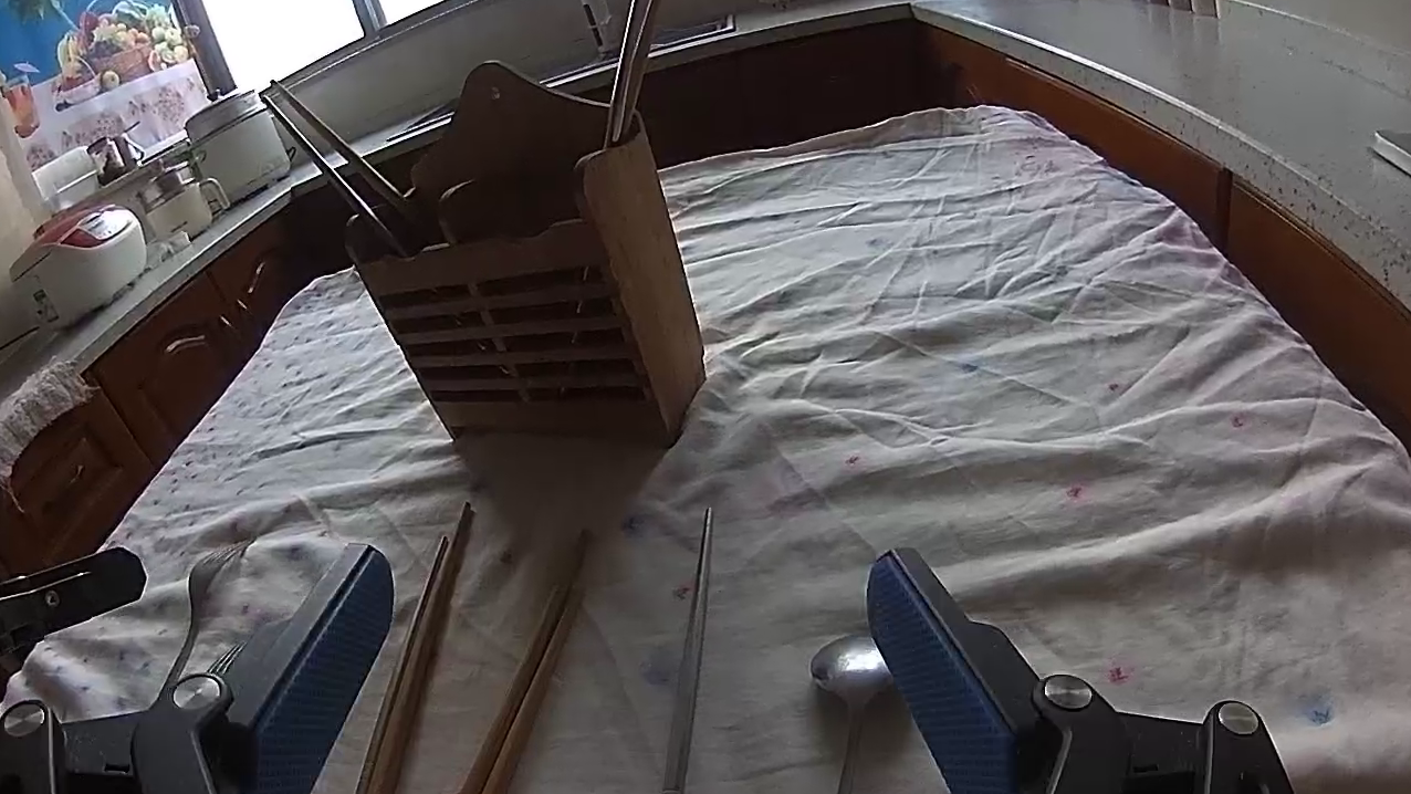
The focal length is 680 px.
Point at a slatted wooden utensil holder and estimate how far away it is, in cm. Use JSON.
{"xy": [552, 319], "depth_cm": 30.6}
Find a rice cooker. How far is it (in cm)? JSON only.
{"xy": [85, 259], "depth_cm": 107.7}
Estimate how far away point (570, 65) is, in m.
1.59
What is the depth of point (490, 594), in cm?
27.4
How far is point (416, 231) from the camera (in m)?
0.34
